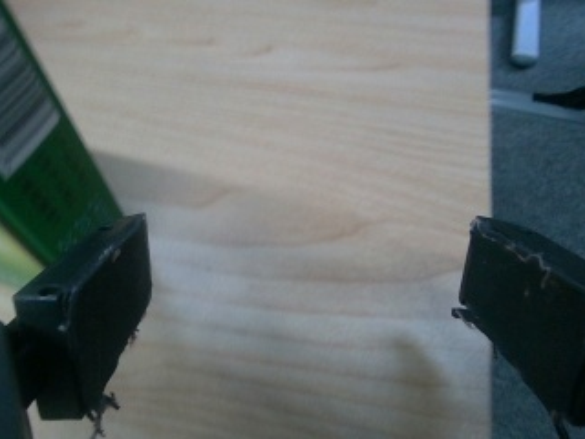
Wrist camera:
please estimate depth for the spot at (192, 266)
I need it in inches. roughly 5.2 inches
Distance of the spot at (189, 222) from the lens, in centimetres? roughly 14.3 centimetres
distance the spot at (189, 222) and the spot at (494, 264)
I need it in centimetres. roughly 9.9 centimetres
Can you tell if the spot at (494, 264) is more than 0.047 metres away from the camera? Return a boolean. true
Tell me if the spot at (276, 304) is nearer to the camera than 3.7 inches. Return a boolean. false
